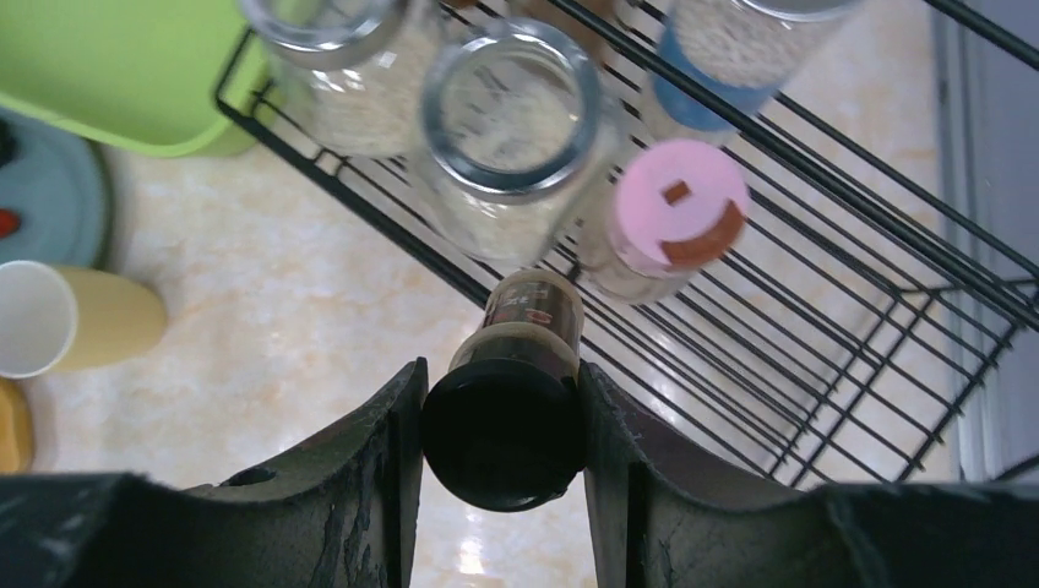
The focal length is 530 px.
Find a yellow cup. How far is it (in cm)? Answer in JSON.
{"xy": [81, 317], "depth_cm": 36.0}
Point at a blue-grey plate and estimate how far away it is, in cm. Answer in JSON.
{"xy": [52, 180], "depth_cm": 46.2}
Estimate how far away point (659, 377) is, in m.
0.429
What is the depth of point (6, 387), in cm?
45.1
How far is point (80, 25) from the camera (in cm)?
47.2
